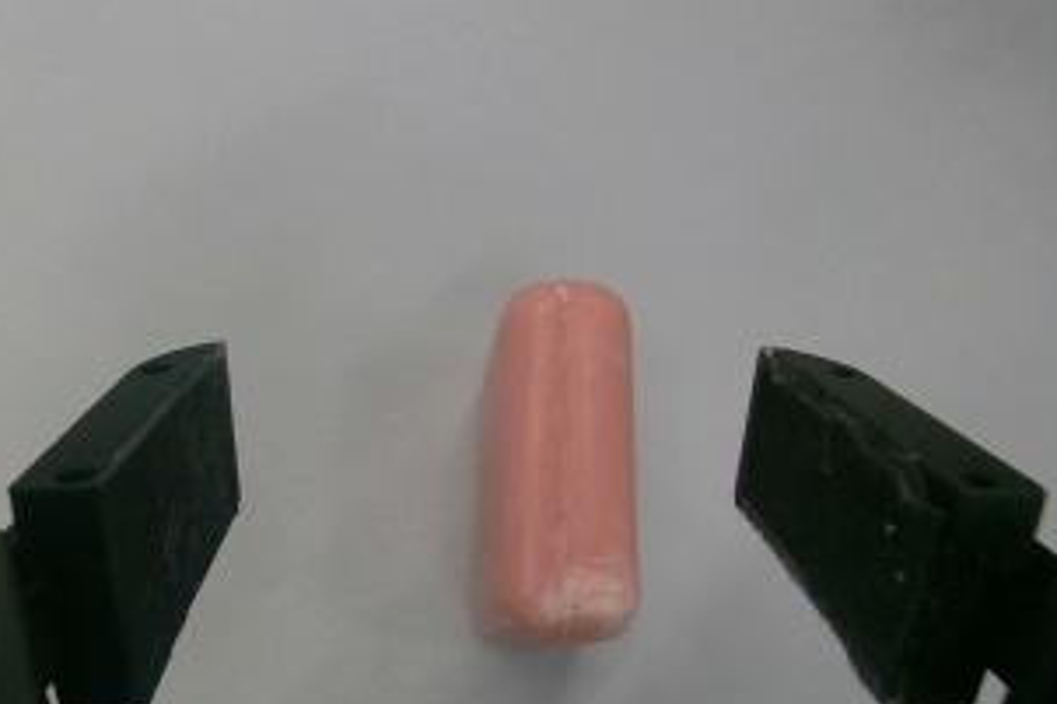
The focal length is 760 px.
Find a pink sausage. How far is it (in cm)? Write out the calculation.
Pixel: (558, 576)
Edges: (560, 281), (560, 642)
Apparent size = 642 − 281 = 361 px
True size ≈ 7.6 cm
Depth = focal length × true size / apparent size = 760 × 7.6 / 361 = 16.0 cm
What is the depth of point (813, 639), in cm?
19.7
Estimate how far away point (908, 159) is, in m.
0.247
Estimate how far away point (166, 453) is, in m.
0.087
